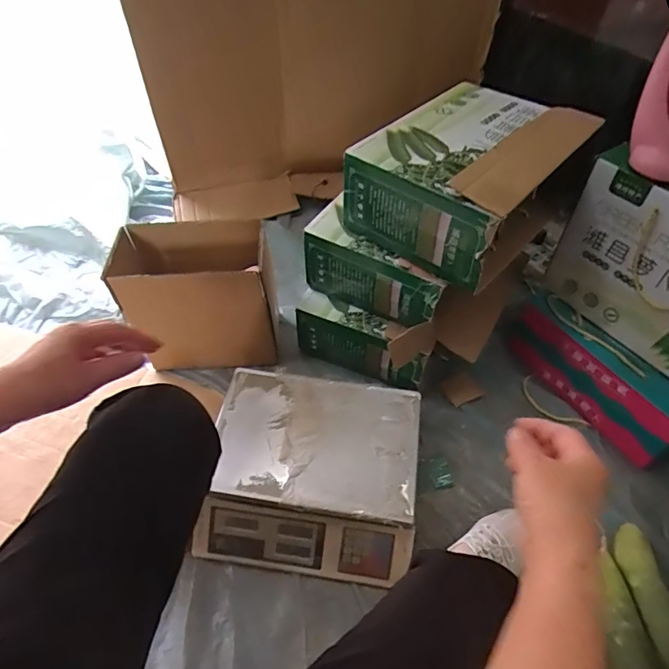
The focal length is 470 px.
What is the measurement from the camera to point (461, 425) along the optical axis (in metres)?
0.893

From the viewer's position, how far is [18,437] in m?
0.867

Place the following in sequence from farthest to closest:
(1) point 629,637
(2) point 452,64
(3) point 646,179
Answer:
(2) point 452,64 → (3) point 646,179 → (1) point 629,637

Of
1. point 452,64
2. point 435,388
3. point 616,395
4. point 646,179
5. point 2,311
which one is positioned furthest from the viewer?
point 452,64

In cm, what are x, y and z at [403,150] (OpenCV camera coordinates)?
(10.5, -27.7, 72.4)

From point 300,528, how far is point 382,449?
17.5 centimetres

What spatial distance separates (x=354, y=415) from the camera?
78.5cm

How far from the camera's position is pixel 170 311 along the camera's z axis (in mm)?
816

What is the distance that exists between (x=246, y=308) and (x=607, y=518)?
0.697 m

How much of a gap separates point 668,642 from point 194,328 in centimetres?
86.0

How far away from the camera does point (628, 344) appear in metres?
0.824

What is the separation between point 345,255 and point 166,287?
0.306m

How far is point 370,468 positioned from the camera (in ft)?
2.375

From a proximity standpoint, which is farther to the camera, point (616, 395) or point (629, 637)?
point (616, 395)

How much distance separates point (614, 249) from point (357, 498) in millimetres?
580

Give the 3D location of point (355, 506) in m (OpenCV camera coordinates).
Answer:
(0.031, 0.255, 0.684)

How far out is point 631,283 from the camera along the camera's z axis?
781mm

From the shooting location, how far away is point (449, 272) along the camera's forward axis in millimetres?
724

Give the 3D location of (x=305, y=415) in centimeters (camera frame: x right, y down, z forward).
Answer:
(-4.9, 13.7, 78.7)

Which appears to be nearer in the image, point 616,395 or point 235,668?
point 235,668

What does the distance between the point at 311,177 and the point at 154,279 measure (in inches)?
30.45

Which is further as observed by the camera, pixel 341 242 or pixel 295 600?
pixel 341 242

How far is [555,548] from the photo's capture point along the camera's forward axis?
0.285 m
